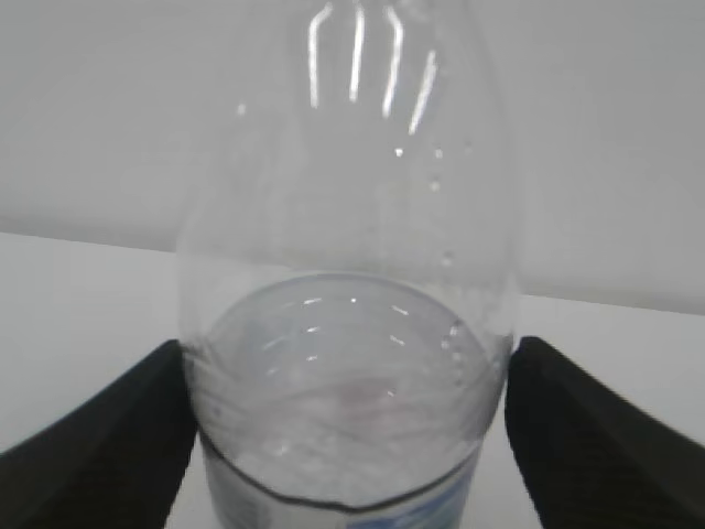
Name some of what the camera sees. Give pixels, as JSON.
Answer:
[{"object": "water", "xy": [347, 398]}]

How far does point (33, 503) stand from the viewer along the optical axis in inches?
2.46

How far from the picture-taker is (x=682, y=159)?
30.1 centimetres

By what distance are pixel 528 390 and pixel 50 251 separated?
1.118 feet

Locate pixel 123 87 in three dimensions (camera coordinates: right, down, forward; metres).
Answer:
(-0.134, -0.091, 0.316)

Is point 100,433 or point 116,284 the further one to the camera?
point 116,284

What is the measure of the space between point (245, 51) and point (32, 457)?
26.6 centimetres

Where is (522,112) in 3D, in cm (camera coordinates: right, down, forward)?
(9.2, -7.2, 29.7)

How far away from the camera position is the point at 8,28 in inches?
11.94

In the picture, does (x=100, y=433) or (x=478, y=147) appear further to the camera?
(x=478, y=147)

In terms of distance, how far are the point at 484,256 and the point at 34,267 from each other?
27.9 cm

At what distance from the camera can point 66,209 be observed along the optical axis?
370 mm

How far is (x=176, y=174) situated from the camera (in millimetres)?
345

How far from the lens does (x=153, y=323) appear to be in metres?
0.301

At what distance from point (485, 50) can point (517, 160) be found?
0.066 metres

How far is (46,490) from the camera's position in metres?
0.065

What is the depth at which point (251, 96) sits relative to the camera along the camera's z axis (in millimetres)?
314
